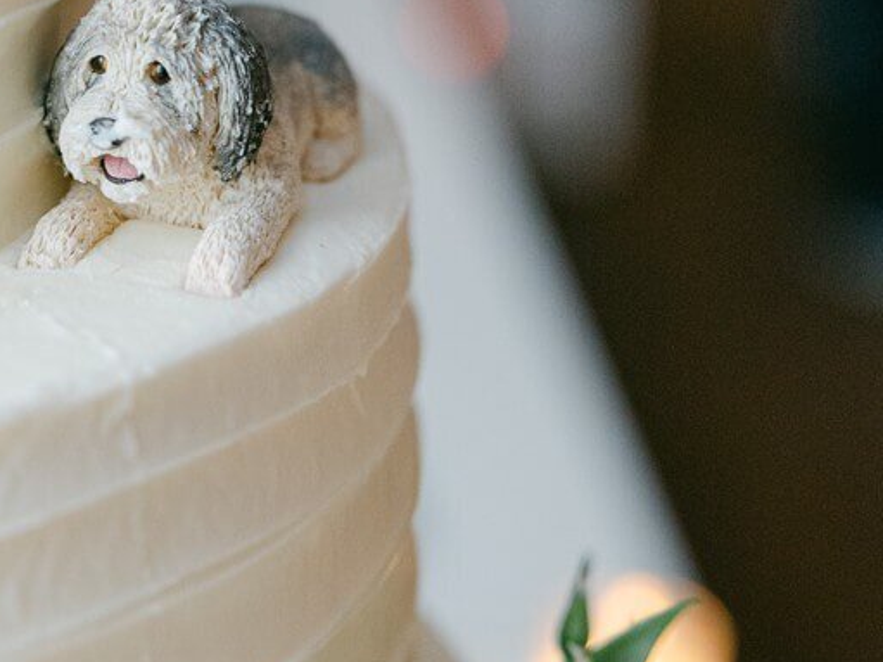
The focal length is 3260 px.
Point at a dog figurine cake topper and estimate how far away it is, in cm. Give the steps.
Position in the image: (194, 125)
Edge pixels: (64, 161), (351, 83)
Span in pixels = sqrt((351 - 64)^2 + (161 - 83)^2) = 297 px
True span: about 4.1 cm
Depth = focal length * true span / span in pixels = 3260 * 4.1 / 297 = 45.0 cm
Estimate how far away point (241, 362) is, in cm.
44.1
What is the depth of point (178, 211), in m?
0.467
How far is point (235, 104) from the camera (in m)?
0.453
